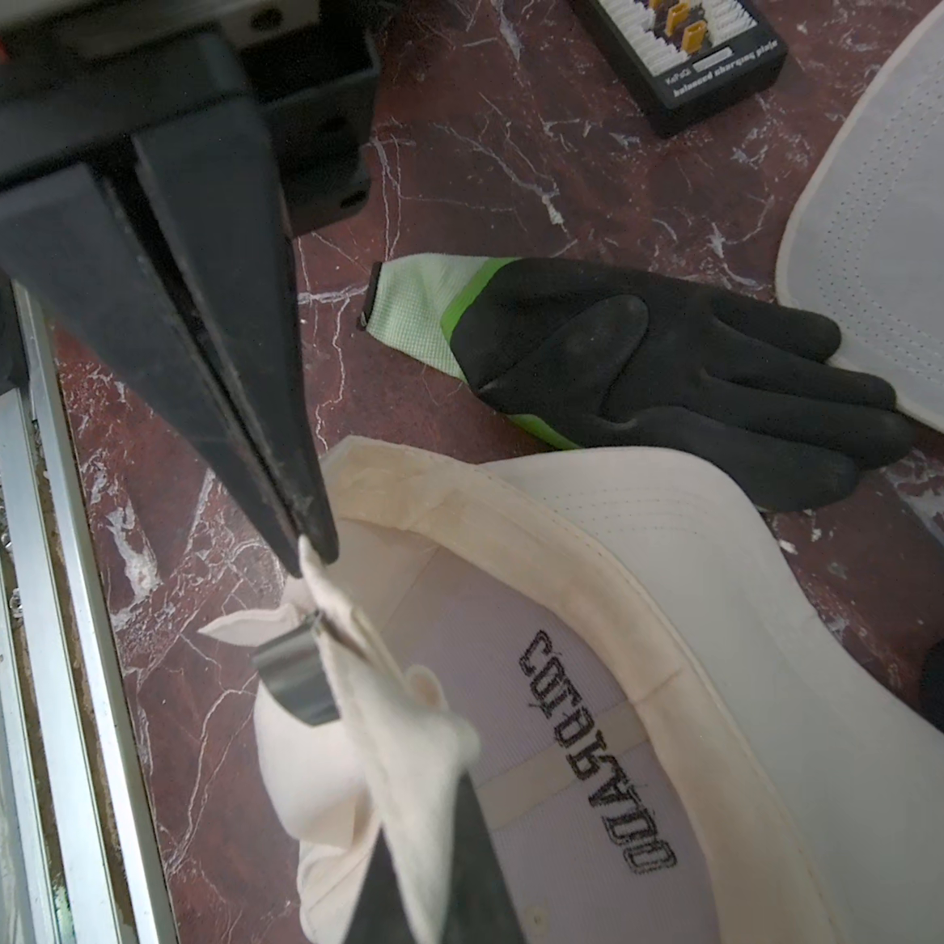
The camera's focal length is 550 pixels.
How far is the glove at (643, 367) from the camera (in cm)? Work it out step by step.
Real size ~ 24.3 cm
Edge pixels: (371, 286), (910, 447)
Apparent size = sqrt((910 - 371)**2 + (447 - 286)**2) = 563 px
Depth = focal length * real size / apparent size = 550 * 24.3 / 563 = 23.7 cm
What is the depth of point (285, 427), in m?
0.104
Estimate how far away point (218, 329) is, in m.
0.094
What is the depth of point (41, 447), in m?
0.331
